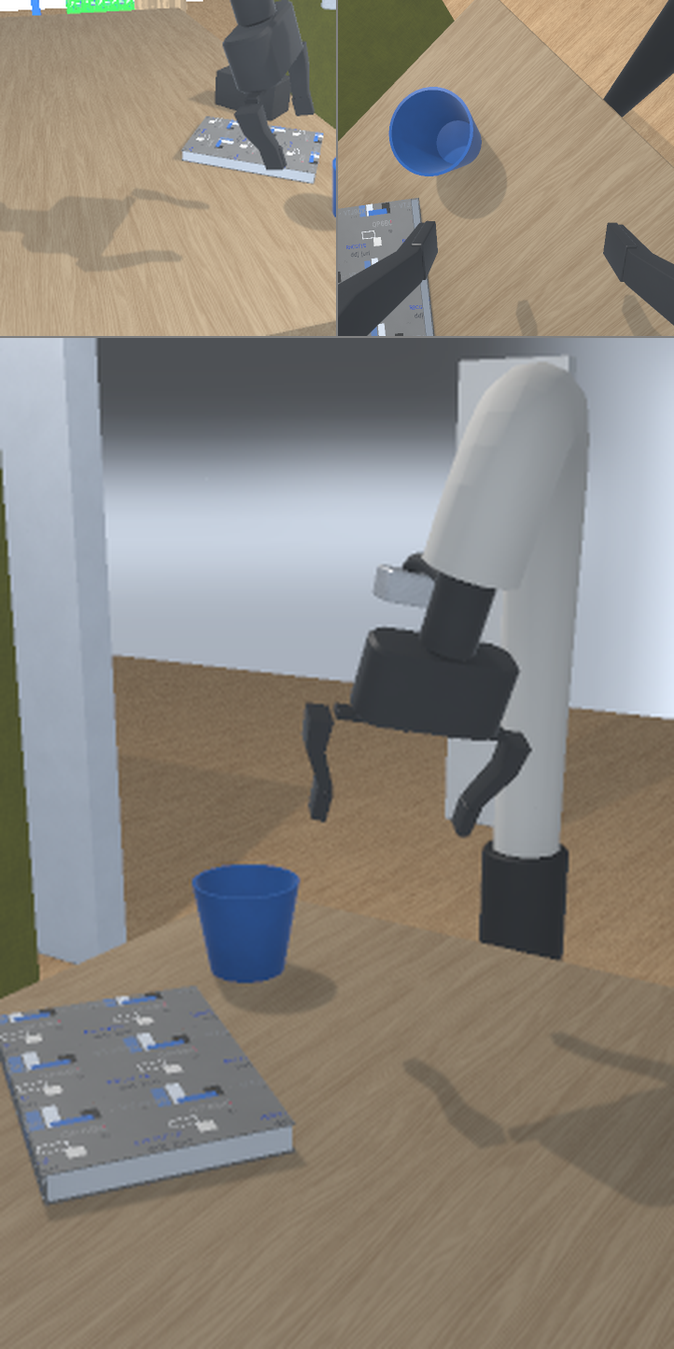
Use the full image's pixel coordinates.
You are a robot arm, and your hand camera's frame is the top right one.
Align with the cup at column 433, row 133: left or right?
Left!
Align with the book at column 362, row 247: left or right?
Left!
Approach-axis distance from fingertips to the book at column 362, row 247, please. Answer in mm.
Around 135 mm to go.
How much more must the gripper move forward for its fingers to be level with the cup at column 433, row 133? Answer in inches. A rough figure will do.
Around 7 in to go.
